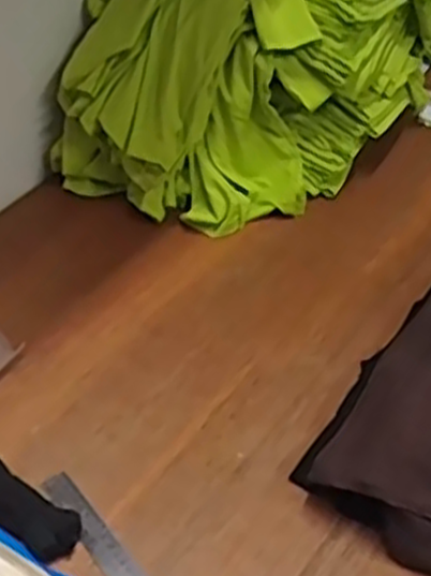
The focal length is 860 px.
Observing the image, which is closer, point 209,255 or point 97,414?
point 97,414

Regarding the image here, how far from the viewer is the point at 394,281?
1.108 m

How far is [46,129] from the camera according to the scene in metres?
1.198

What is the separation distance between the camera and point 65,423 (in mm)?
896

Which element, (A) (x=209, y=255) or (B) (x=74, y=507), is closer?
(B) (x=74, y=507)

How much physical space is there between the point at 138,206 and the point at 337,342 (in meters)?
0.337

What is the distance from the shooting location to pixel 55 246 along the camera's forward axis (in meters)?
1.141

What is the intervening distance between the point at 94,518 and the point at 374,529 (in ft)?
0.875

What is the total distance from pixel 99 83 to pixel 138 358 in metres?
0.367

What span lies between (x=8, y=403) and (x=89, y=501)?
15.3 cm

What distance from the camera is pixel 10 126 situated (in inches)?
46.61

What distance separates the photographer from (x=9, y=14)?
44.95 inches

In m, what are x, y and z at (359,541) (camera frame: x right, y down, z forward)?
(0.137, 0.241, 0.810)

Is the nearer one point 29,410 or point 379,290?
point 29,410

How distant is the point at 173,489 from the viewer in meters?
0.848

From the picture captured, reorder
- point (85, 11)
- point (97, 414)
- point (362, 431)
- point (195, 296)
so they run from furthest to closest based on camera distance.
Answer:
point (85, 11) → point (195, 296) → point (97, 414) → point (362, 431)

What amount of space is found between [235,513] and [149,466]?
10.0cm

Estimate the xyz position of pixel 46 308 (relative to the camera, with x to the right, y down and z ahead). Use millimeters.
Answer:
(-206, 25, 1057)

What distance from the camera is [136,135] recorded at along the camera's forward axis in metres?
1.087

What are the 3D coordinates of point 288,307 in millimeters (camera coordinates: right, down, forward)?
(88, 23, 1027)

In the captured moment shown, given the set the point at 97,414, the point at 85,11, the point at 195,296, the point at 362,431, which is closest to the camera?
the point at 362,431

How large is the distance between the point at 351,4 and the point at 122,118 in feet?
1.045

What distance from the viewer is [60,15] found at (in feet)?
3.789
